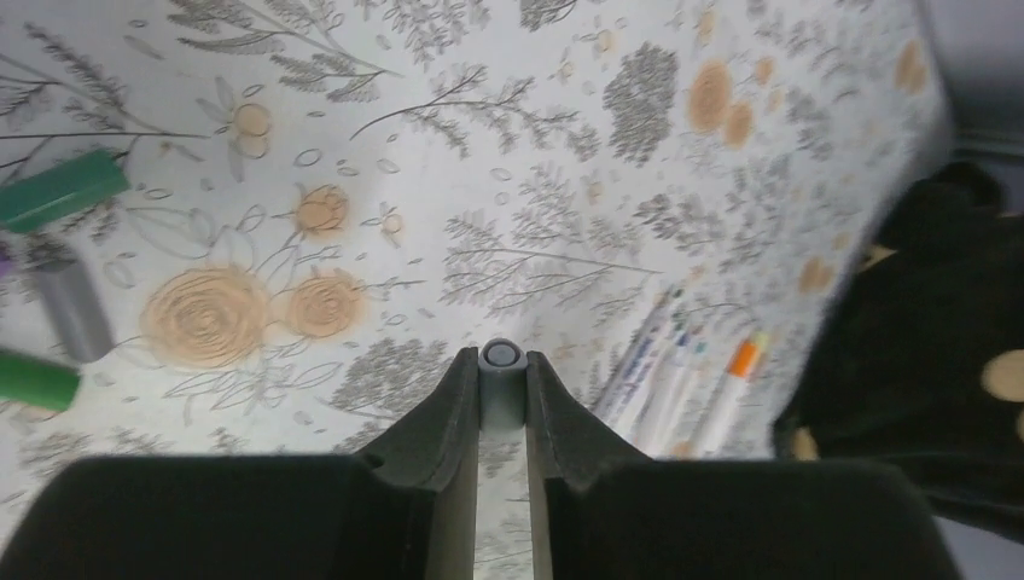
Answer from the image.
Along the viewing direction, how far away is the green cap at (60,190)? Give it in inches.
About 5.6 inches.
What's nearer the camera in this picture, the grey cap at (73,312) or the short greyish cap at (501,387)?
The short greyish cap.
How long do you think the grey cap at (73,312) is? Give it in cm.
About 3.4 centimetres.
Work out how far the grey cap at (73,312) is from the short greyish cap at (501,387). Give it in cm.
About 13.8 centimetres.
